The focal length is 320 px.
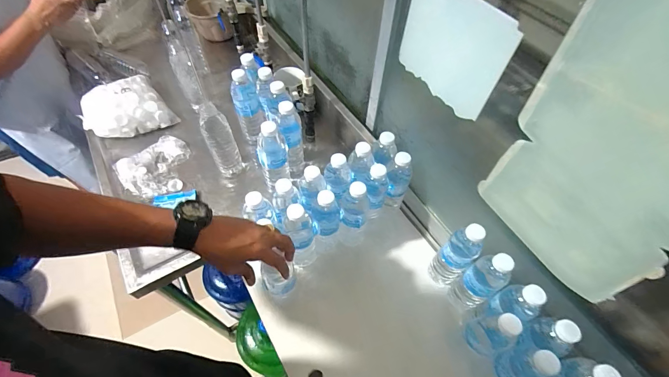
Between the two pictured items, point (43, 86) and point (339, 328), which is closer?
point (339, 328)

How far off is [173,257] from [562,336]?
2.345 ft

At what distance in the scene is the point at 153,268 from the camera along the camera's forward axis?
0.652 meters

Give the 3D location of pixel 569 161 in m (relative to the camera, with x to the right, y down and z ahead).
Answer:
(0.301, -0.035, 0.409)

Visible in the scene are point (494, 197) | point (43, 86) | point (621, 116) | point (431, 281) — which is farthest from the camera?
point (43, 86)

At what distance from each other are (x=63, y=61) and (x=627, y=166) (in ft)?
4.479

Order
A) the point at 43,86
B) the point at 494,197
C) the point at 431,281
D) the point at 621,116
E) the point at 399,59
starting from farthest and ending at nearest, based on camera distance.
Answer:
the point at 43,86 → the point at 431,281 → the point at 399,59 → the point at 494,197 → the point at 621,116

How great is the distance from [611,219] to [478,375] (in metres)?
0.384

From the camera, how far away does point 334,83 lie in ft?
3.086

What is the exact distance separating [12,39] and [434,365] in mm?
1223

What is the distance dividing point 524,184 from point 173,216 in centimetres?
50.3

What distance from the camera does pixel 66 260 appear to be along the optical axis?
150.7cm

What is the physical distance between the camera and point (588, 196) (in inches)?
15.99

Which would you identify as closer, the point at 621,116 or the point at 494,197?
the point at 621,116

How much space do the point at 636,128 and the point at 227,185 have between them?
2.435ft

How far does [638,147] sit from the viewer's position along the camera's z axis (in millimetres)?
337

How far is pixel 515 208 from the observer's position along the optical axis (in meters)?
0.510

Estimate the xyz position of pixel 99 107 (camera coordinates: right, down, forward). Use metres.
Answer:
(-0.597, -0.206, 0.796)

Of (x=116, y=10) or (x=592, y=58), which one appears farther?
(x=116, y=10)

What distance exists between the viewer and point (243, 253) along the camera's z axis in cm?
45.5

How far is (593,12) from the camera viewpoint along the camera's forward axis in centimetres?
33.1

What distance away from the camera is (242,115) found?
772 mm

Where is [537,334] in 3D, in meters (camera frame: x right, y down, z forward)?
(0.322, 0.231, 0.503)
